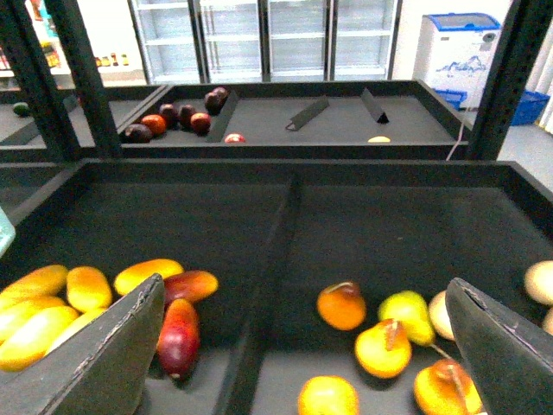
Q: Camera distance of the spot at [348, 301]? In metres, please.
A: I'd say 0.560 m.
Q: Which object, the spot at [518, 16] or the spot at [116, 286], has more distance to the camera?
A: The spot at [518, 16] is more distant.
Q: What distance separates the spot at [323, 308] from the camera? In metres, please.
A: Looks like 0.570 m.
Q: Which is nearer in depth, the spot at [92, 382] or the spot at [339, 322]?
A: The spot at [92, 382] is closer.
